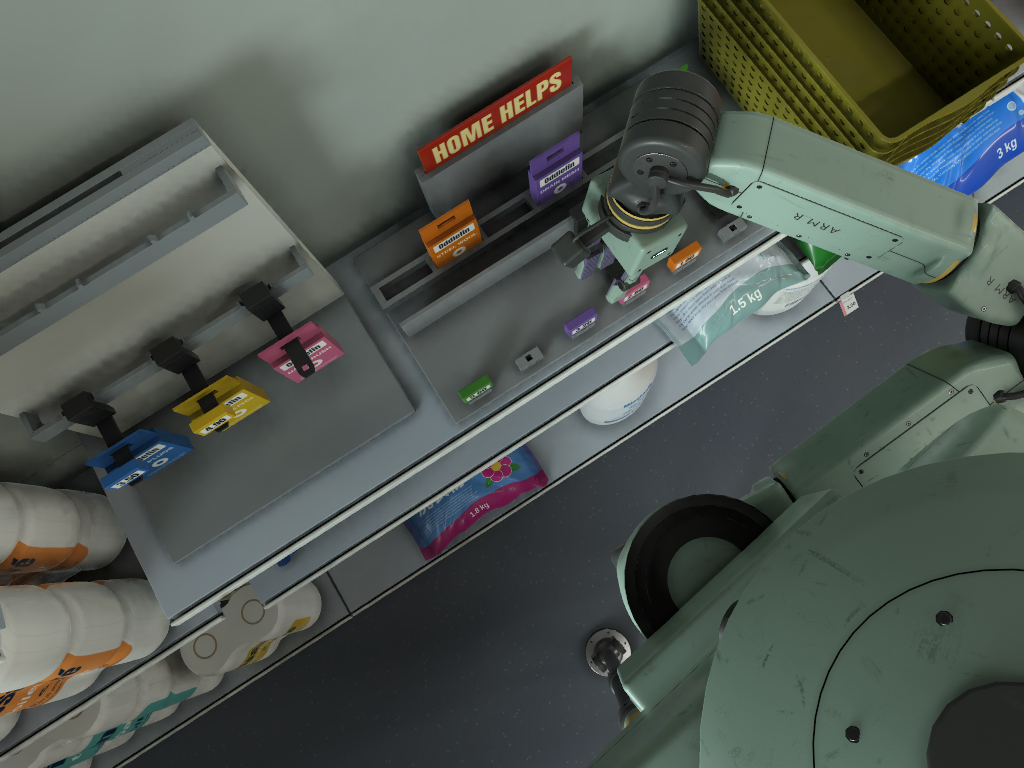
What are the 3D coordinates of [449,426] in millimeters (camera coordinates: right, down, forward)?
(-76, 51, 924)

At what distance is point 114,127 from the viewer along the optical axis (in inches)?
24.27

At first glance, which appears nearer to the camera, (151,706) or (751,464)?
(151,706)

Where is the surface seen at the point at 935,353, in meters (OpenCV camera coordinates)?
(0.363, -0.026, 0.655)

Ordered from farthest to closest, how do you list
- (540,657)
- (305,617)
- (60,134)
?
(540,657)
(305,617)
(60,134)

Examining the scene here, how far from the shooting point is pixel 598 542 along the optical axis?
5.447 ft

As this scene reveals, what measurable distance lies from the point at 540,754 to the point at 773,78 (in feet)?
4.41

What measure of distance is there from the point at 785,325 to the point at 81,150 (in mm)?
1354

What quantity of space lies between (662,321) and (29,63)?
0.90m

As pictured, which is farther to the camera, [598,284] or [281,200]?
[598,284]

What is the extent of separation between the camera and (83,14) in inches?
20.48

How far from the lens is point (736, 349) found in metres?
1.60

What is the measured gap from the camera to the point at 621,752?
41.8 cm

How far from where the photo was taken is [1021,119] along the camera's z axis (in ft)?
3.87

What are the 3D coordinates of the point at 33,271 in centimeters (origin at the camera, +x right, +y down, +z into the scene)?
(-38.8, -9.1, 61.9)

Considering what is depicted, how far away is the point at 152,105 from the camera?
0.62 m

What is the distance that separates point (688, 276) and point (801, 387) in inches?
34.77

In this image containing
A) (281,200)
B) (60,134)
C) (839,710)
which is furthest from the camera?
(281,200)

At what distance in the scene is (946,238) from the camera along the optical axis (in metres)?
0.57

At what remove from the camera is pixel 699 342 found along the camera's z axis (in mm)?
1198

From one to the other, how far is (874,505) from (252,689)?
5.324 ft

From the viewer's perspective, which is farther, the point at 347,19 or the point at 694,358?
the point at 694,358

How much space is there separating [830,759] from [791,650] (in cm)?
4.2
